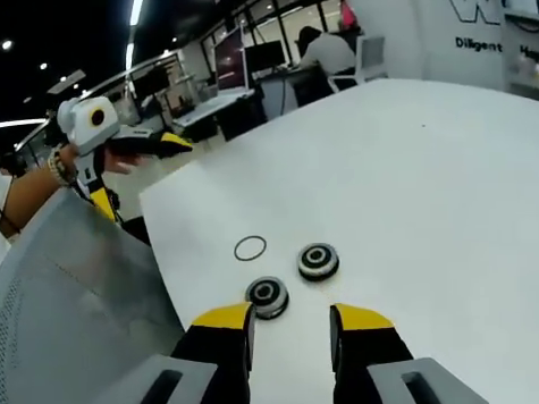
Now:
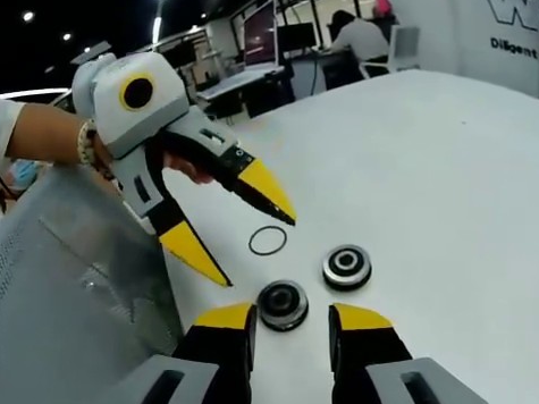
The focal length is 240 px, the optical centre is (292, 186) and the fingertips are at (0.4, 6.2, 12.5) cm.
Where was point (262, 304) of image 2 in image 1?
[249, 297]
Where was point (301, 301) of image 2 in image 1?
[281, 292]
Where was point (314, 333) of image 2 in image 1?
[298, 320]
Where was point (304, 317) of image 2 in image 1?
[286, 306]
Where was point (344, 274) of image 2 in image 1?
[315, 266]
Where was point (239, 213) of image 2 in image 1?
[224, 228]
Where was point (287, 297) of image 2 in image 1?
[269, 290]
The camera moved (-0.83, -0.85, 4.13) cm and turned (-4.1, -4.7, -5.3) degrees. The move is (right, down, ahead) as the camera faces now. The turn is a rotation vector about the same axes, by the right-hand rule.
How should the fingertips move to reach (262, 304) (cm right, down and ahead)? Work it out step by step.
Match in image 1: (249, 297)
Lens distortion: noticeable, but triangulation still works here
Without the rotation = (249, 297) rotated by (4.1, 4.7, 5.3) degrees = (261, 272)
Disparity in y = 272 − 304 = -32 px
Pixels from centre = 272 − 186 = 86 px
Depth = (focal length × move down − pixels from centre × move ahead) ÷ disparity = (240 × (-0.85) − 86 × 4.13) ÷ (-32) = (-204 − 355.18) ÷ (-32) = -559.18 ÷ (-32) = 17.5 cm
Right of the camera ≈ -2.4 cm
Down from the camera ≈ 9.5 cm
Offset = (right, down, depth) − fingertips = (-2.4, 9.5, 17.5) − (0.4, 6.2, 12.5) = (-2.8, 3.3, 5.0) cm
Is that point where the fingertips would close? no
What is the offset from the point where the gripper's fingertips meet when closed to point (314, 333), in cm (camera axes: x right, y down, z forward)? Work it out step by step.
Match in image 1: (298, 320)
Lens distortion: too large to triangulate
Depth ≈ 16.6 cm
Right of the camera ≈ 1.8 cm
Down from the camera ≈ 11.7 cm
Offset = (right, down, depth) − fingertips = (1.8, 11.7, 16.6) − (0.4, 6.2, 12.5) = (1.4, 5.5, 4.1) cm
Is that point where the fingertips would close? no
